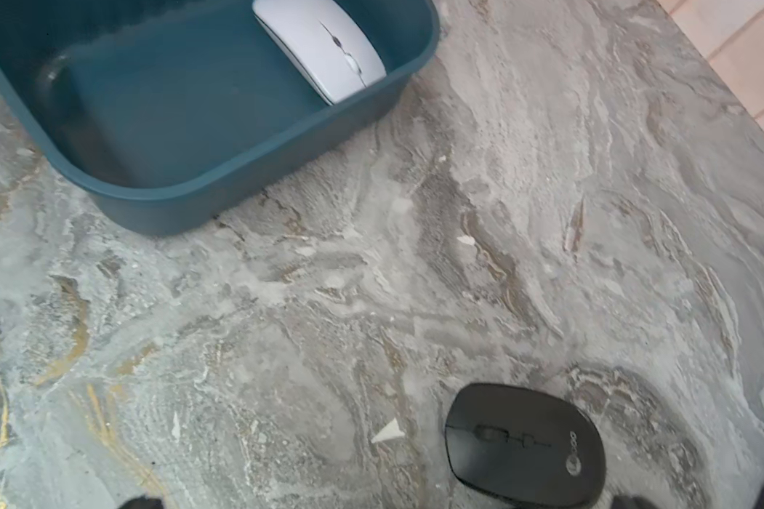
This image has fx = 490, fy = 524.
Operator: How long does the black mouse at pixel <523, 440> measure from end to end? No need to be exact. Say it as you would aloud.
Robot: nine centimetres
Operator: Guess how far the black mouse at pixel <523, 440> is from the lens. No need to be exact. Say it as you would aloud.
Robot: twenty-six centimetres
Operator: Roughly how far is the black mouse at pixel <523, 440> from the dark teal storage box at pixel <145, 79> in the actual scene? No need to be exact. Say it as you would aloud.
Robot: thirty-one centimetres
